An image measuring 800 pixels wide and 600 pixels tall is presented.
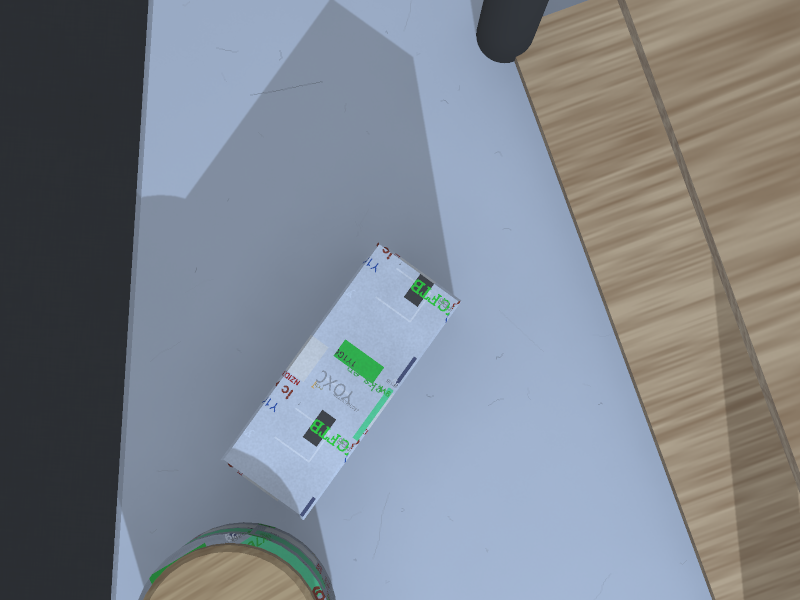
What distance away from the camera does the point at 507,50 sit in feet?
2.689

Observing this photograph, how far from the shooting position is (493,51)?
0.830 m

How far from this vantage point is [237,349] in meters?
0.847

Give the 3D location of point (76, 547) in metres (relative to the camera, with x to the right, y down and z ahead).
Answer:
(-0.196, 0.150, 1.464)

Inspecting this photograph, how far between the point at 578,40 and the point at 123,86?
2.223 ft

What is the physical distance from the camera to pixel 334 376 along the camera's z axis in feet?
2.554

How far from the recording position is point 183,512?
2.770 feet

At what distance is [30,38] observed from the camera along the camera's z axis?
1.476 metres

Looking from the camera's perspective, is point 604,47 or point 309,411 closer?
point 309,411

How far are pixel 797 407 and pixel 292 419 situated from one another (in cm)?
26.3

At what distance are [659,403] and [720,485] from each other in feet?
0.116

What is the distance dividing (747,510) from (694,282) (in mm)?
81

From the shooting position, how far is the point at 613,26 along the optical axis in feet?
2.756

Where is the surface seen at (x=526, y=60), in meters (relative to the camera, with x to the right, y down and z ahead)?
(0.044, -0.083, 0.839)

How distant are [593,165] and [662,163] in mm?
24

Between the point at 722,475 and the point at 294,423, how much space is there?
15.7cm

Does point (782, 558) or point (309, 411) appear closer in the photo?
point (309, 411)

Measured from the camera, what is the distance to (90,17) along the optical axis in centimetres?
147.7

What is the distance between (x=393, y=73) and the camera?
85.1cm

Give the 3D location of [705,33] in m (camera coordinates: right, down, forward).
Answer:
(0.070, -0.061, 0.550)
